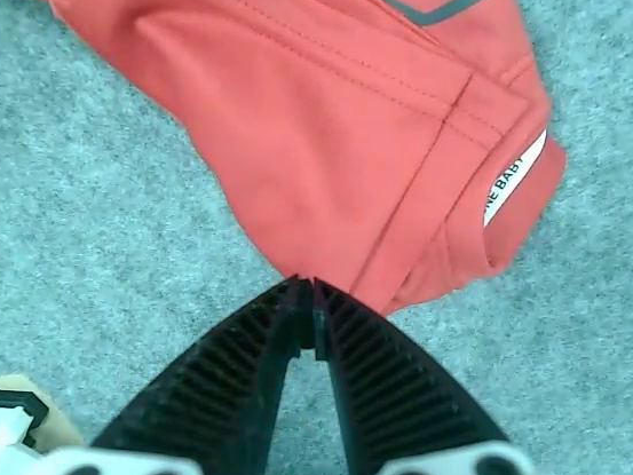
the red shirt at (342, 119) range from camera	18.1 cm
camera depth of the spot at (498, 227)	19.4 cm
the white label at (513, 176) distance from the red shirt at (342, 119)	6.5 cm
